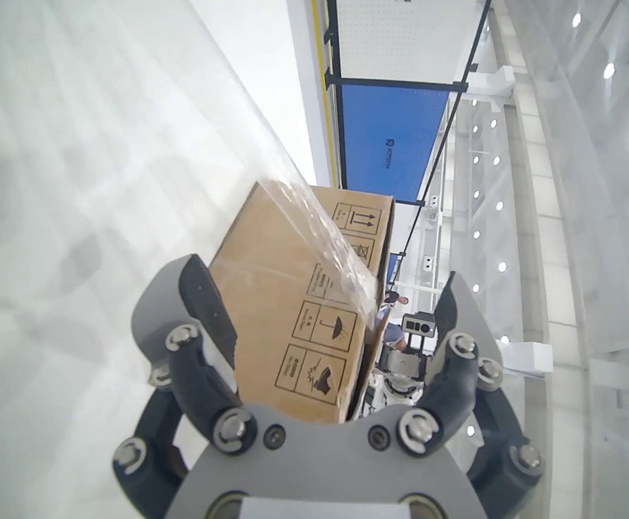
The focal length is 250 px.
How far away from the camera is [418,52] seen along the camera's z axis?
1774mm

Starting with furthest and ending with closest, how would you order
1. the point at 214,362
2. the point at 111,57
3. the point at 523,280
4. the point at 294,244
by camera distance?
the point at 523,280, the point at 294,244, the point at 111,57, the point at 214,362

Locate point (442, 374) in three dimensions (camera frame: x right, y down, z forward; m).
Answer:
(0.039, 0.035, 0.072)

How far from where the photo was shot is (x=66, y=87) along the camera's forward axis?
0.12m

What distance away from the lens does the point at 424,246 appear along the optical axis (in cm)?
648.4

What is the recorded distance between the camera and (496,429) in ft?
0.21

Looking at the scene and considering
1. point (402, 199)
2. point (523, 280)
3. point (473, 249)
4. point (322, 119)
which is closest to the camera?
point (322, 119)

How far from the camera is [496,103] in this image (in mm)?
5644

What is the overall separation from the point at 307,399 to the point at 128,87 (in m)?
0.23

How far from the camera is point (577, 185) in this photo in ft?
14.28

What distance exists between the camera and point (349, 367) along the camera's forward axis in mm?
184

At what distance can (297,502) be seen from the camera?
0.153 feet

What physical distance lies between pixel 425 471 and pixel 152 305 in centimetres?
9.0

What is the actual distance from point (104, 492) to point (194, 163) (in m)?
0.26

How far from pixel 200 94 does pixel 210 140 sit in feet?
0.11

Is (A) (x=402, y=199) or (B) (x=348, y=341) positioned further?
(A) (x=402, y=199)

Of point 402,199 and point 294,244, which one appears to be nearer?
point 294,244

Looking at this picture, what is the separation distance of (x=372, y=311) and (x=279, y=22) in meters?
0.34

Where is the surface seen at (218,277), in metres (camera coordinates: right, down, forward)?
(-0.091, 0.017, 0.241)

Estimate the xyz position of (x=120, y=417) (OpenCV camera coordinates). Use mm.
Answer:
(-145, 117, 180)

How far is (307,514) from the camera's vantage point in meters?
0.04

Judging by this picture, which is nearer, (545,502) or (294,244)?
(294,244)

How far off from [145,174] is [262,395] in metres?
0.18
